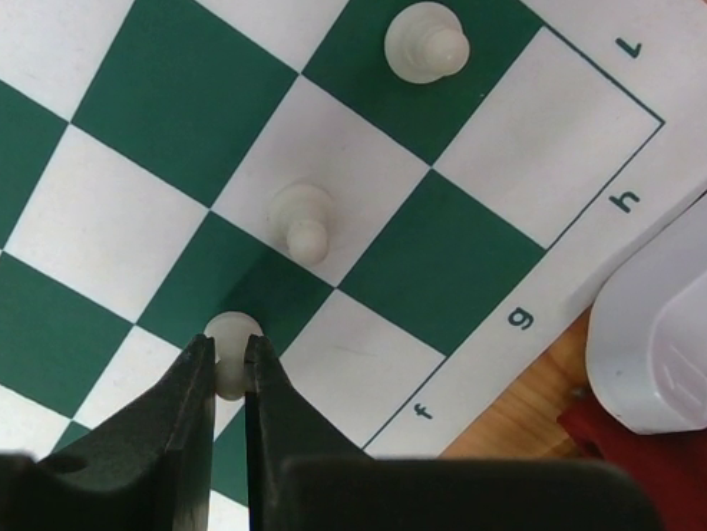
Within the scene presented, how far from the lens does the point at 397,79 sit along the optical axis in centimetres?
13.7

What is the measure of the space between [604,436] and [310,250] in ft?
0.285

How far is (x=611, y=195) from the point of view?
156mm

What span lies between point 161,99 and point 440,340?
0.304 feet

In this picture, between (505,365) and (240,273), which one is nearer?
(240,273)

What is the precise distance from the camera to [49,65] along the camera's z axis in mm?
124

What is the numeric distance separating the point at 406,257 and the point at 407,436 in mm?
56

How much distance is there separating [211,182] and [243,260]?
0.021 meters

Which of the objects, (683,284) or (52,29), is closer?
(52,29)

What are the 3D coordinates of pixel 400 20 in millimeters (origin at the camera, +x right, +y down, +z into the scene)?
(9, -50, 129)

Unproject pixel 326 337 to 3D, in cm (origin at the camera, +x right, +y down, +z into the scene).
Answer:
(-0.8, 1.9, 16.1)

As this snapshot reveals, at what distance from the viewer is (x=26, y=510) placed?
0.030 metres

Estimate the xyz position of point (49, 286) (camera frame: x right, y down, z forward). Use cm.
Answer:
(-7.6, 0.5, 14.4)

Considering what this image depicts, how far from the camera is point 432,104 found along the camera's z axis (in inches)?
5.53

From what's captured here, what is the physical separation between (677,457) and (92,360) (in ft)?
0.471

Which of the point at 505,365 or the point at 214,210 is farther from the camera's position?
the point at 505,365

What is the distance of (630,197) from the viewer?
0.157 m

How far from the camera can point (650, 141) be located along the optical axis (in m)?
0.152

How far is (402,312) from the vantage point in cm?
16.1

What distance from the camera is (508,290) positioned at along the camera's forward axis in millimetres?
163

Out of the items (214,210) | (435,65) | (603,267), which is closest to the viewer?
(435,65)

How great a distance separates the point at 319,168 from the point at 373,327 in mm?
45

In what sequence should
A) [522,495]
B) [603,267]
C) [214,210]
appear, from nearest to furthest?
[522,495] < [214,210] < [603,267]
